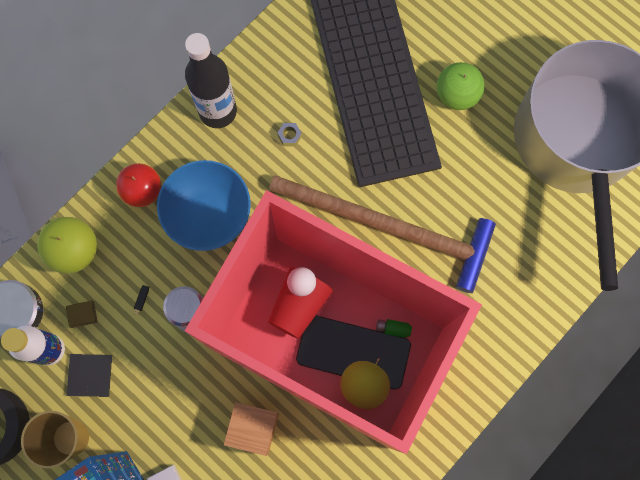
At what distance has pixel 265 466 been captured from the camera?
1.175m

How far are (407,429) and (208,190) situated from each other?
0.490 metres

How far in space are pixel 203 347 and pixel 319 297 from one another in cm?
19.1

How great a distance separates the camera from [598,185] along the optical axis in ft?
3.761

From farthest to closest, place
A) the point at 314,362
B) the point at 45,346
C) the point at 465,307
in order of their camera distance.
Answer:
1. the point at 314,362
2. the point at 45,346
3. the point at 465,307

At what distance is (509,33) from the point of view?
1321mm

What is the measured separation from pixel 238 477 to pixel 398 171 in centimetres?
50.4

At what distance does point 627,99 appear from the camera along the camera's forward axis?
1285 millimetres

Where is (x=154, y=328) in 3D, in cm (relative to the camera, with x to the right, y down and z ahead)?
(-24.2, 13.0, 121.6)

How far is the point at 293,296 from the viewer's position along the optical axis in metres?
1.159

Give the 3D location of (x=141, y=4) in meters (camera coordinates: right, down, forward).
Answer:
(-0.497, -0.656, 2.312)

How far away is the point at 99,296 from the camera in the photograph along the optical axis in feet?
4.023

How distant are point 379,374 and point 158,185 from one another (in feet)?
1.389

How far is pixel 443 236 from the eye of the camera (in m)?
1.226

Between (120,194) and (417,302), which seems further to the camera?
(120,194)

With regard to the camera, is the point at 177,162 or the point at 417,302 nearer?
the point at 417,302

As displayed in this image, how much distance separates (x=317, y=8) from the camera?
51.69 inches
